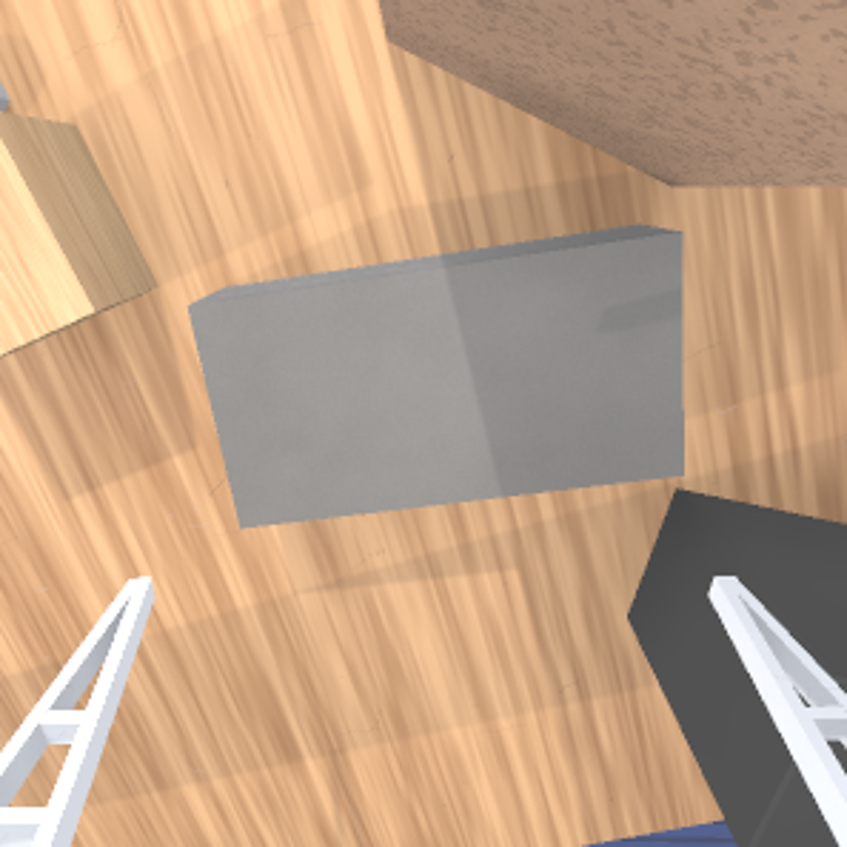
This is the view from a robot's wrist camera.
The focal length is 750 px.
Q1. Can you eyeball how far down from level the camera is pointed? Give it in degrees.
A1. 73

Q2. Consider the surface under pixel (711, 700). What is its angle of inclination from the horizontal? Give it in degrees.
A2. 90

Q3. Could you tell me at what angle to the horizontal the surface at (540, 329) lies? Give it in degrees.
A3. 0

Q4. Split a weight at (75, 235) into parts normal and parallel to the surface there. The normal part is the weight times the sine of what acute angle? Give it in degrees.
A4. 0

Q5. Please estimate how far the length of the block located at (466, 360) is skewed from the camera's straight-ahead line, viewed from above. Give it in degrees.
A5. 84

